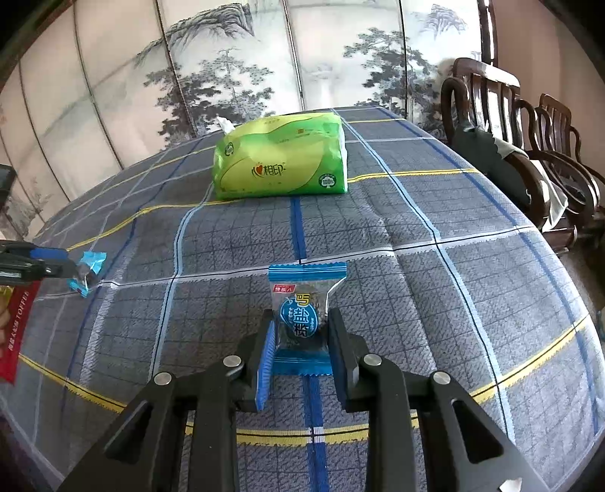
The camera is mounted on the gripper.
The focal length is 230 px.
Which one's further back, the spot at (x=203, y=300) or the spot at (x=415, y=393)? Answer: the spot at (x=203, y=300)
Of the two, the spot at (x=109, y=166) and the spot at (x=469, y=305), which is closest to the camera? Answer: the spot at (x=469, y=305)
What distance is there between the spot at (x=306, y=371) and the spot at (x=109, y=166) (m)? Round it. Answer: about 1.66 m
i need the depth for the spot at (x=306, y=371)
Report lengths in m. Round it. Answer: about 0.11 m
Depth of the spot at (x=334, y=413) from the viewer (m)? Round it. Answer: about 0.11 m
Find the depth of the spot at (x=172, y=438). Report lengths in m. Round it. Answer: about 0.05 m
